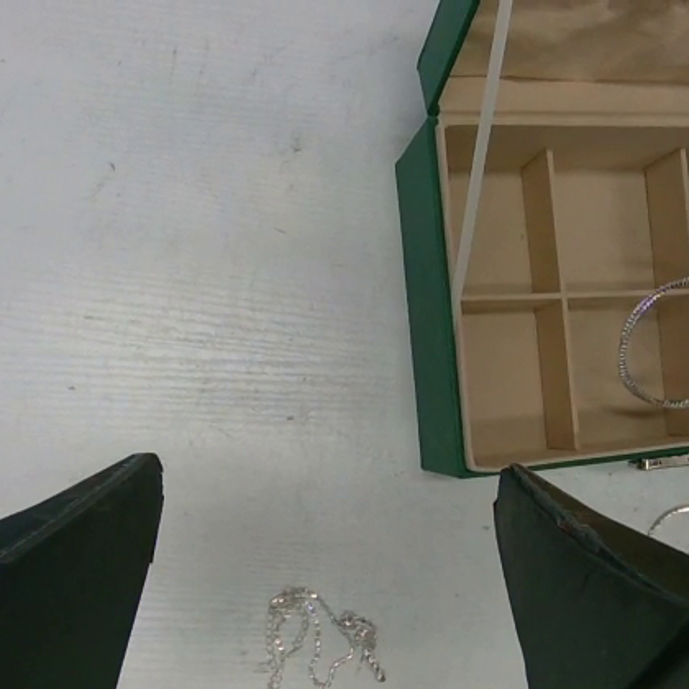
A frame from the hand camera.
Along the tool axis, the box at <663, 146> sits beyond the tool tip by 24.8 cm.
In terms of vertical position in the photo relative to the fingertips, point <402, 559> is further down.
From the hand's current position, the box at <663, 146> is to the right.
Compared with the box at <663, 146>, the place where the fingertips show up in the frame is lower.
